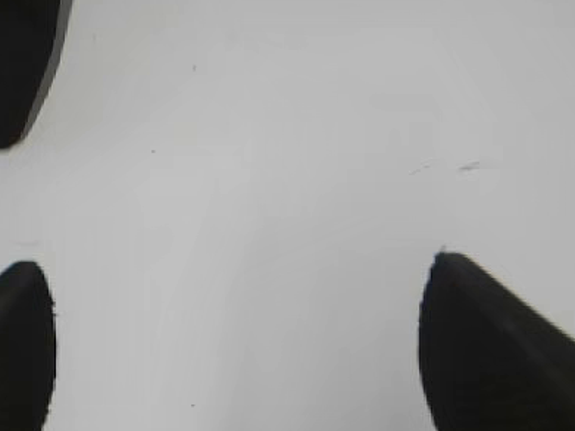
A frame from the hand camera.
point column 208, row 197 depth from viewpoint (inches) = 14
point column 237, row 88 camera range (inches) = 15
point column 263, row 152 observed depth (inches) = 15
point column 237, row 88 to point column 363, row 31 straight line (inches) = 3
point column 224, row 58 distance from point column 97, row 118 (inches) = 3
